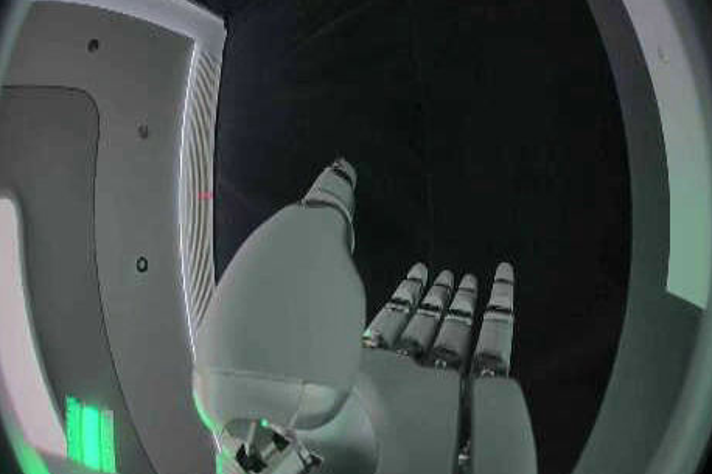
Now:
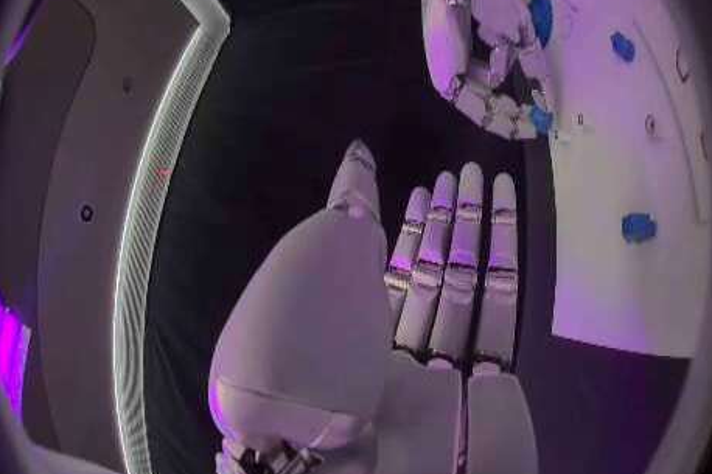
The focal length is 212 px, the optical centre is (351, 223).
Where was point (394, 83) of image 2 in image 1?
[416, 9]
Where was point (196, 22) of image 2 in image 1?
[191, 39]
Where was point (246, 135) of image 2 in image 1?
[273, 125]
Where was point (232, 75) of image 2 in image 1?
[242, 72]
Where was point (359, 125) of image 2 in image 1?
[391, 68]
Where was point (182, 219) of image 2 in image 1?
[232, 231]
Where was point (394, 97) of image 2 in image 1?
[421, 24]
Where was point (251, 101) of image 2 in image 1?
[268, 89]
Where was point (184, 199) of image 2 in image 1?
[229, 211]
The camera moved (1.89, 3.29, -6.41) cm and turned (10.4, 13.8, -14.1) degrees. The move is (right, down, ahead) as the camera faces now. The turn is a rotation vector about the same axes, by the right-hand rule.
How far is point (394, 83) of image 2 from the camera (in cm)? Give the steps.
Match in image 1: (416, 9)
Lens distortion: too large to triangulate
Estimated depth ~ 68.7 cm
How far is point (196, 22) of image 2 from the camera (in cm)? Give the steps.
Match in image 1: (191, 39)
Lens distortion: too large to triangulate
Estimated depth ~ 101.0 cm
